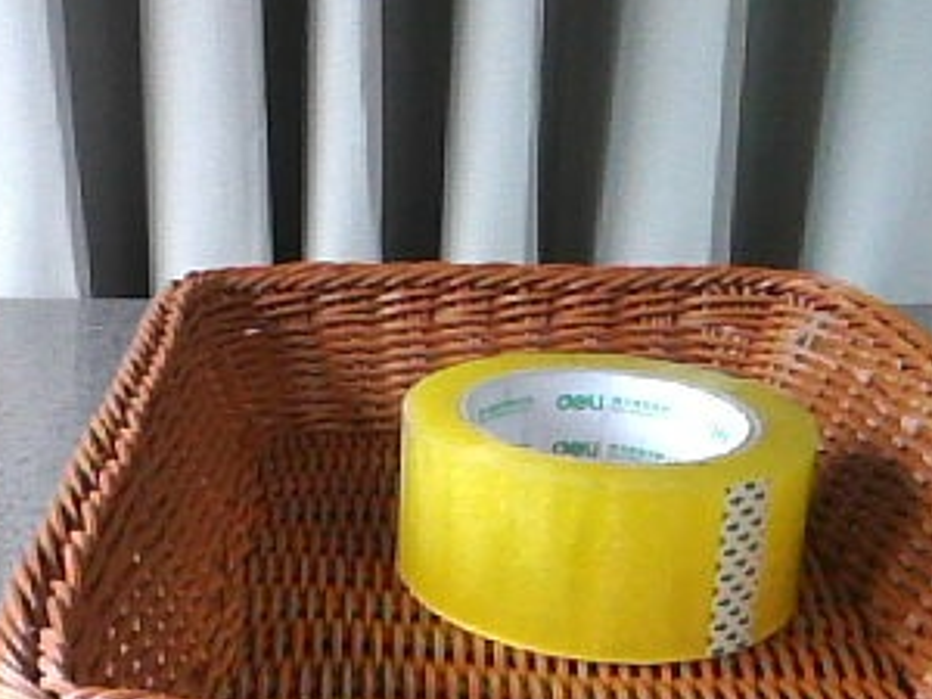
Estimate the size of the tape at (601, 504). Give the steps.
Real size ≈ 10.4 cm
Opposite edges: (403, 501), (803, 514)
Apparent size = √((803 - 403)² + (514 - 501)²) = 400 px
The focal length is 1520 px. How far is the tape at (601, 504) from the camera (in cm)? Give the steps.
Depth = focal length · real size / apparent size = 1520 · 10.4 / 400 = 39.5 cm
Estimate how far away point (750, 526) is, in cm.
37.7
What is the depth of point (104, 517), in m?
0.343
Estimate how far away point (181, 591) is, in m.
0.381
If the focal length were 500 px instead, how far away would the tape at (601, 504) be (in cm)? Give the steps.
Depth = focal length · real size / apparent size = 500 · 10.4 / 400 = 13.0 cm
